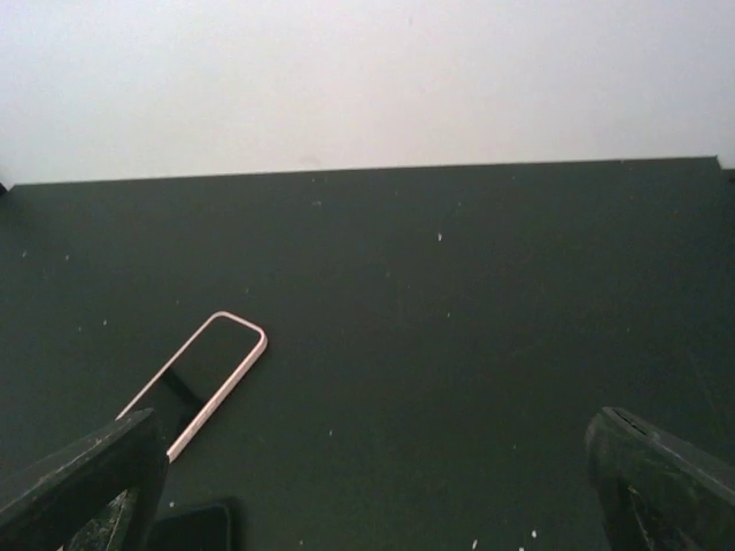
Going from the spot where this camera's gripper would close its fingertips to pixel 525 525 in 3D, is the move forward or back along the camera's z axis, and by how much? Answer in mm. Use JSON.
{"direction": "forward", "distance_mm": 210}

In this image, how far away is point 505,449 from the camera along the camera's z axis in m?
0.342

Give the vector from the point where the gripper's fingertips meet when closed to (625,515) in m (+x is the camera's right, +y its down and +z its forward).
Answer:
(0.045, 0.010, -0.015)

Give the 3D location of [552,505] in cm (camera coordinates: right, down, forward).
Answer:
(13.2, 15.9, 31.0)

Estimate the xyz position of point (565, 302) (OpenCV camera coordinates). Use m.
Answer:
(0.190, 0.024, 0.420)

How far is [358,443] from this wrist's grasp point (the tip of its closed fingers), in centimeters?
29.0

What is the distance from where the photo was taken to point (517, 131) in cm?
54.2

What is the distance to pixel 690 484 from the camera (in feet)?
0.211

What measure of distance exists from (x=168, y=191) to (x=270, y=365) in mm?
404

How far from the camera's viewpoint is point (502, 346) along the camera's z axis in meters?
0.403

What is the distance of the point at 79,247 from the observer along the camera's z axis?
0.640 m

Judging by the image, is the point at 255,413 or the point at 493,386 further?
the point at 255,413

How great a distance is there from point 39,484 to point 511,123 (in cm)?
56.5

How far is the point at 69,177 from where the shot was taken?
780 mm

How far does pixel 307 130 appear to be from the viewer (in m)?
0.604

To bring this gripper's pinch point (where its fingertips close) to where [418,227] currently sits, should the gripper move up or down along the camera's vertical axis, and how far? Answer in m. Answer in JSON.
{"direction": "up", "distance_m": 0.091}

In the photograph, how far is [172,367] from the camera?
44.7 cm

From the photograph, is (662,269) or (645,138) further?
(645,138)

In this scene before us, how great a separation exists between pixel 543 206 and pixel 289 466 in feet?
1.266

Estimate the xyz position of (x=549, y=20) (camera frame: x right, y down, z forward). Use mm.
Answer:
(187, -258, 446)

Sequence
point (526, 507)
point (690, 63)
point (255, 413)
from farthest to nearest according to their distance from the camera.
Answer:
point (690, 63) > point (255, 413) > point (526, 507)

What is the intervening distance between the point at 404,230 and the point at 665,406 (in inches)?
12.03

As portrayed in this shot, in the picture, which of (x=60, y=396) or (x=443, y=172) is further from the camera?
(x=443, y=172)

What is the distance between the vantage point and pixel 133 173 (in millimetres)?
737

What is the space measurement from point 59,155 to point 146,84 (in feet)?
0.860

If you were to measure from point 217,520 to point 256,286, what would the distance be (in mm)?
246

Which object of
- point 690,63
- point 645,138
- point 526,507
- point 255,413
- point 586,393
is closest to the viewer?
point 526,507
